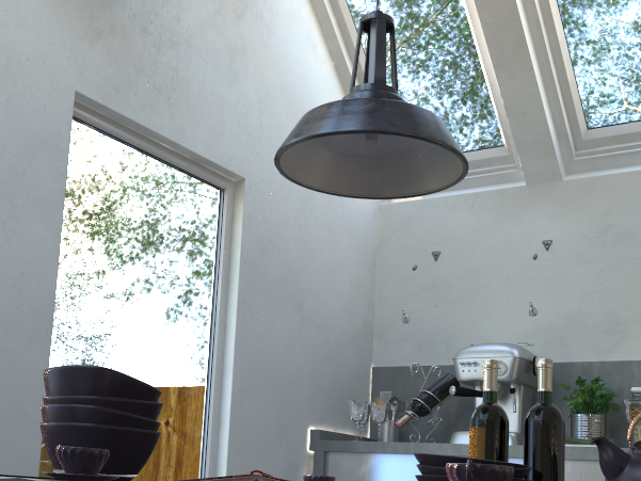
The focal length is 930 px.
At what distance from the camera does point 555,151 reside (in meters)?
4.50

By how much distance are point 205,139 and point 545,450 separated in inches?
88.5

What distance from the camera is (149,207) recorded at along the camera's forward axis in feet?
12.0

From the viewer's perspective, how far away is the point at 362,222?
4.91 metres

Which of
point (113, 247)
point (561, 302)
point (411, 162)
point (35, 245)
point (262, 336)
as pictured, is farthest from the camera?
point (561, 302)

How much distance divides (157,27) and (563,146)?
201 centimetres

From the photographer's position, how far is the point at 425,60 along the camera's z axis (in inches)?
186

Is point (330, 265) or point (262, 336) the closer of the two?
point (262, 336)

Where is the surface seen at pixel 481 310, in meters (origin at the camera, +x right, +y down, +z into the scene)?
(0.79, 0.35, 4.61)

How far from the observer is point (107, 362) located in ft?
11.0

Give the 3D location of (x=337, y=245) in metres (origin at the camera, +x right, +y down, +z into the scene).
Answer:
(0.08, 0.03, 4.68)

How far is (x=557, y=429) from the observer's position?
2056 millimetres

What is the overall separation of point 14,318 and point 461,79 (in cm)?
264

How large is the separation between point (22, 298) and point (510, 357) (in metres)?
2.10

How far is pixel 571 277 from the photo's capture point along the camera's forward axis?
14.5 ft

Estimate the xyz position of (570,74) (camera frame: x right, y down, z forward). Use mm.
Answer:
(1151, -753, 4437)

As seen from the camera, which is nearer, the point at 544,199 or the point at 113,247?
the point at 113,247

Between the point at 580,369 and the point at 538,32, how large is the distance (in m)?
1.52

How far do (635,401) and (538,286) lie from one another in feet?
3.28

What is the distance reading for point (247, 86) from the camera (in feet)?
13.7

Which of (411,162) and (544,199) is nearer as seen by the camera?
(411,162)

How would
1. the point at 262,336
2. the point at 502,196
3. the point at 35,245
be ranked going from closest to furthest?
the point at 35,245 → the point at 262,336 → the point at 502,196

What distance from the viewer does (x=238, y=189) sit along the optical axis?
409 centimetres
